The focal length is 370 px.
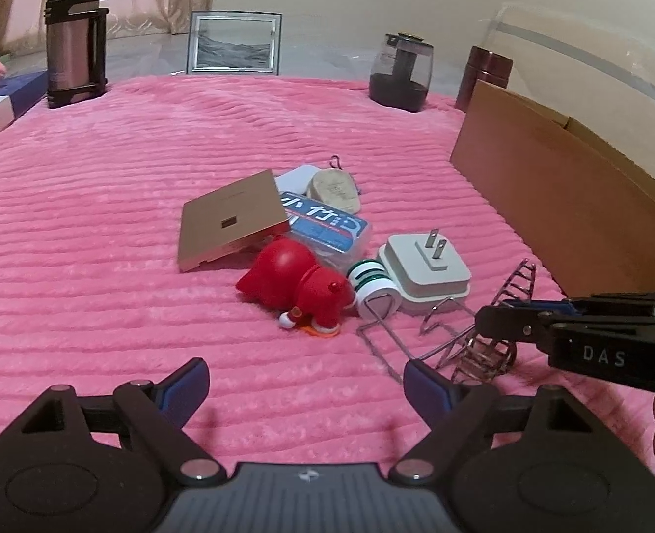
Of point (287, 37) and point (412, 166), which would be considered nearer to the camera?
point (412, 166)

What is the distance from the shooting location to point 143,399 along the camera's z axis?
83 millimetres

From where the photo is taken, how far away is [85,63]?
505 mm

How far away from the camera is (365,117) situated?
1.905 ft

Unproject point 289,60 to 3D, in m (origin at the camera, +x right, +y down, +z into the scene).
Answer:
(-0.108, -0.626, 0.984)

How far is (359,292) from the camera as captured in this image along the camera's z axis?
0.24 metres

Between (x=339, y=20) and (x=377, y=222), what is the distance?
1.29 metres

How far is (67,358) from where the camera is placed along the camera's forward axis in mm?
174

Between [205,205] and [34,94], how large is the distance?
625 millimetres

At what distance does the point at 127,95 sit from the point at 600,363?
0.74 meters

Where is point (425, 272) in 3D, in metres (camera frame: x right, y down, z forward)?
(0.070, 0.004, 0.257)

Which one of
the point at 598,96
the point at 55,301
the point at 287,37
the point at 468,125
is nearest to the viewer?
the point at 55,301

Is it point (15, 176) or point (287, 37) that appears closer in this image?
point (15, 176)

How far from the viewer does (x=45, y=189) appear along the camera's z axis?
0.30 meters

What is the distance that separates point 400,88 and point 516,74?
105.1 cm

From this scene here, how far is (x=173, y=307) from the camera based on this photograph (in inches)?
8.78

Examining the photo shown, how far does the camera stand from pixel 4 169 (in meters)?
0.32

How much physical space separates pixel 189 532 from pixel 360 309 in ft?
0.67

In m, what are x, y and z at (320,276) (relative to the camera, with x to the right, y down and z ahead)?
(-0.004, 0.006, 0.225)

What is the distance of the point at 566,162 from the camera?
28.8 cm

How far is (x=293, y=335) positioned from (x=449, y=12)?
1696 mm

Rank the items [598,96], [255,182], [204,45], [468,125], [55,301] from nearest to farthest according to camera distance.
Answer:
[55,301] < [255,182] < [468,125] < [204,45] < [598,96]

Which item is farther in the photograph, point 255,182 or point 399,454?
point 255,182
